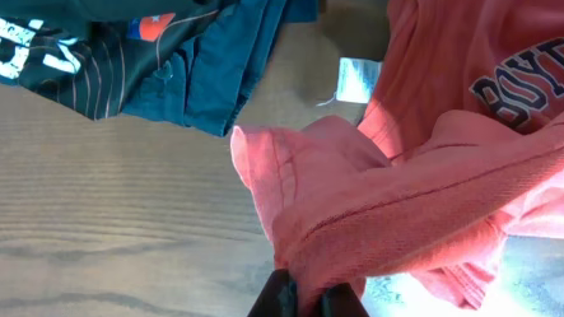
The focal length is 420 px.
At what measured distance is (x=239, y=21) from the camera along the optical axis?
27.1cm

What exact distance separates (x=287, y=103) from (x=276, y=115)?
1.2 centimetres

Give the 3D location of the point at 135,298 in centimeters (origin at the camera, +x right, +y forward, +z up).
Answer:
(-13.4, 39.2, -12.8)

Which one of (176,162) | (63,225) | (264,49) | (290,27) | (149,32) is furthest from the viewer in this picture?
(63,225)

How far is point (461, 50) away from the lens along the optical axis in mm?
275

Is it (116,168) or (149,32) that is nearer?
(149,32)

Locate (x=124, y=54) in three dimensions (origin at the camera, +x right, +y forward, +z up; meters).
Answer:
(-0.101, 0.271, 0.068)

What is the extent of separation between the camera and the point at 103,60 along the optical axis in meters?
0.278

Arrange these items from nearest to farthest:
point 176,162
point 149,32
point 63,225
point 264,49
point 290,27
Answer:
point 149,32 → point 264,49 → point 290,27 → point 176,162 → point 63,225

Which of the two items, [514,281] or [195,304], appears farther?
[195,304]

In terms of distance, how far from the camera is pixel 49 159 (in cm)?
40.2

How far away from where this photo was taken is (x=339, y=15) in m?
0.308

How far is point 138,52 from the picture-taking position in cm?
26.8

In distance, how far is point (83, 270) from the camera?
1.330 ft

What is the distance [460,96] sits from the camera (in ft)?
0.910

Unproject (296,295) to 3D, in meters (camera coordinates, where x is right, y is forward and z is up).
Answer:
(0.003, 0.086, -0.028)

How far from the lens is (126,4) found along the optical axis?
247 mm

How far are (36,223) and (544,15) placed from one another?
466mm

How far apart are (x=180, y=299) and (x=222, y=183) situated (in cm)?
11.5

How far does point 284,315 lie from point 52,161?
394 mm

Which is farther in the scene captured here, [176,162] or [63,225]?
[63,225]

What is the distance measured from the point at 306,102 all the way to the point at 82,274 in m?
0.271

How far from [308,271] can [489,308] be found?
0.271 meters
